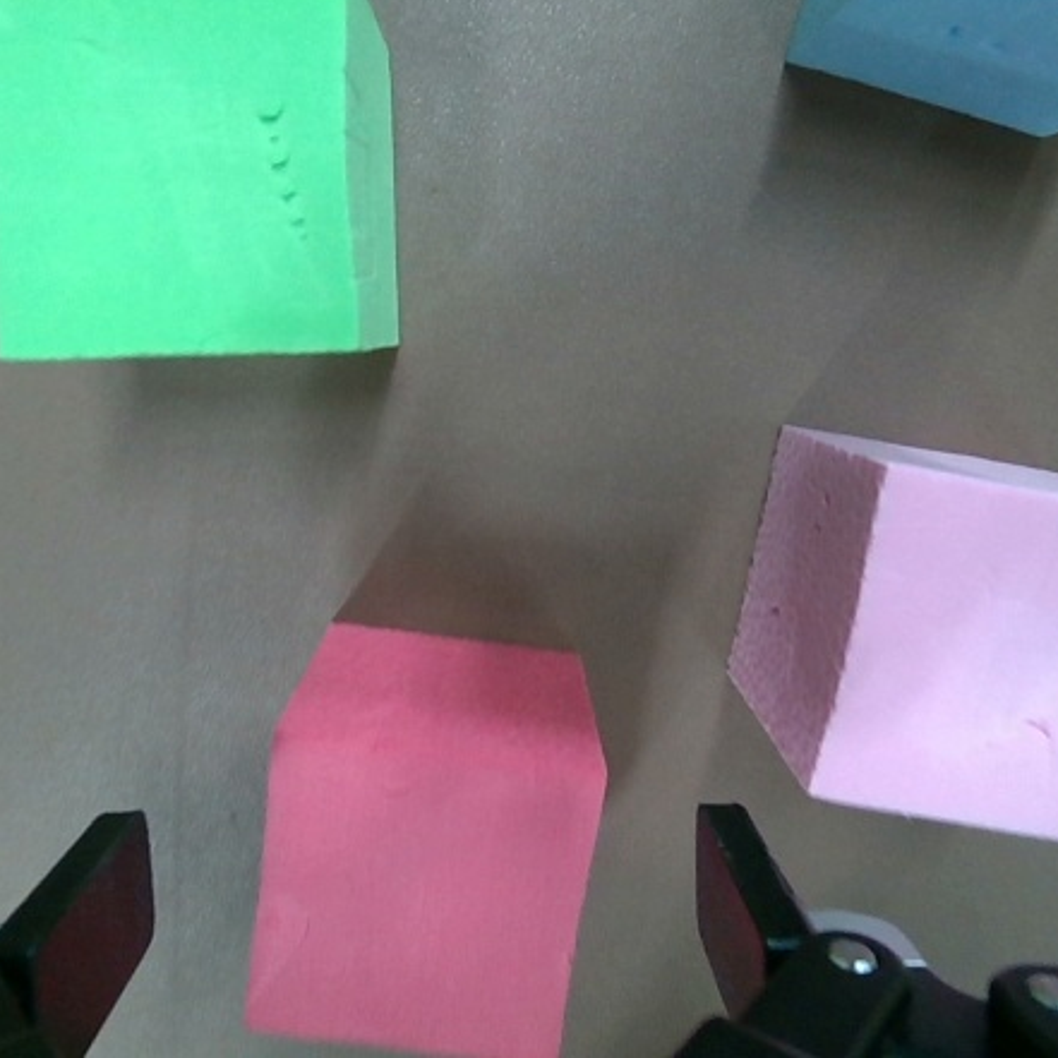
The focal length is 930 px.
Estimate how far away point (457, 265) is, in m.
0.202
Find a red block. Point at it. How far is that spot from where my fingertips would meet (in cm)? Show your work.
Where the fingertips would meet: at (424, 824), depth: about 16.4 cm
Red block: at (428, 867), depth: about 16.2 cm
Forward = object depth - fingertip depth = 16.2 - 16.4 = -0.2 cm
Right of the fingertips: about 0.1 cm
Down from the fingertips: about 0.7 cm
Total distance = sqrt(forward^2 + right^2 + down^2) = sqrt((-0.2)^2 + 0.1^2 + 0.7^2) = 0.7 cm
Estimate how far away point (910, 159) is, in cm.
19.7
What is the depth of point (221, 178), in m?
0.144
